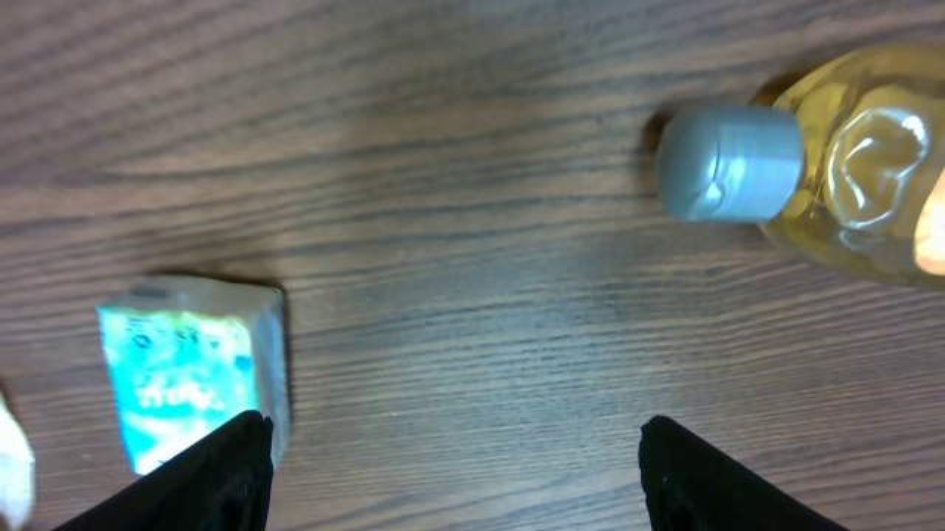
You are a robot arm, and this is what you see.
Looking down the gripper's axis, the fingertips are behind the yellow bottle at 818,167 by 4.7 cm.
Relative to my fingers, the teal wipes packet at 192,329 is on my left.
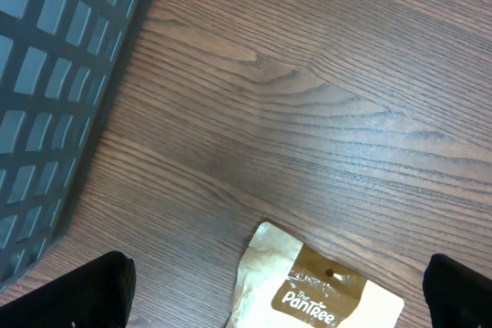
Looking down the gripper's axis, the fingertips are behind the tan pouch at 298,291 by 12.0 cm.
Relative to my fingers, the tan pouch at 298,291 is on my right.
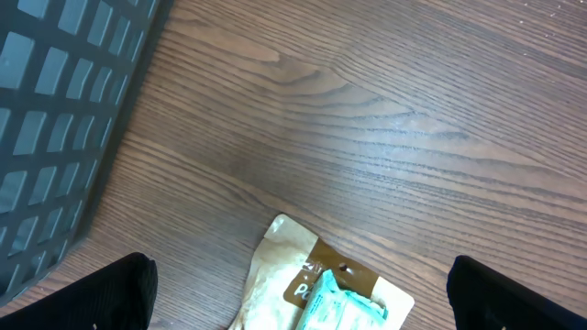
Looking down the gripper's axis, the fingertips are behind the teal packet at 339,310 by 9.9 cm.
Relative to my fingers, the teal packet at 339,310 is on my right.
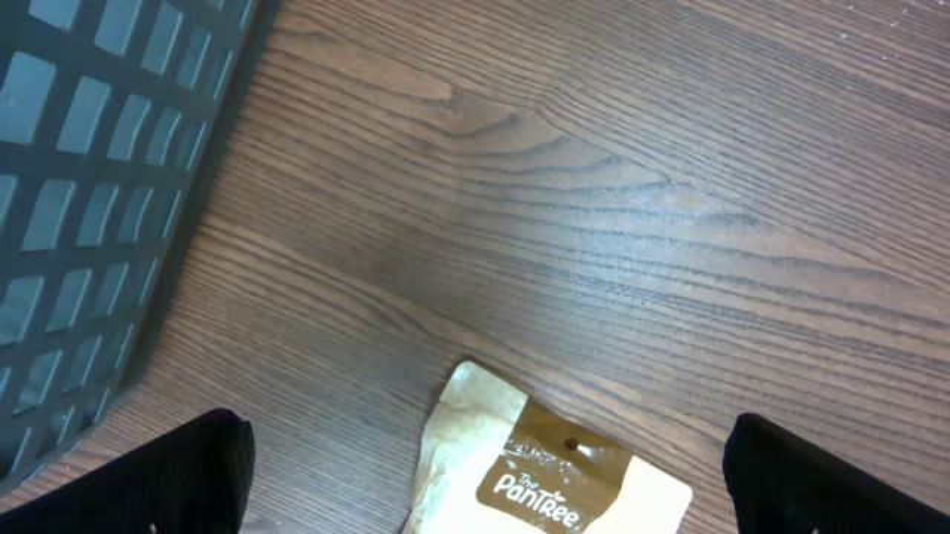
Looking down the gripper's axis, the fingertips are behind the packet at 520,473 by 11.6 cm.
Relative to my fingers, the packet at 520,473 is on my right.
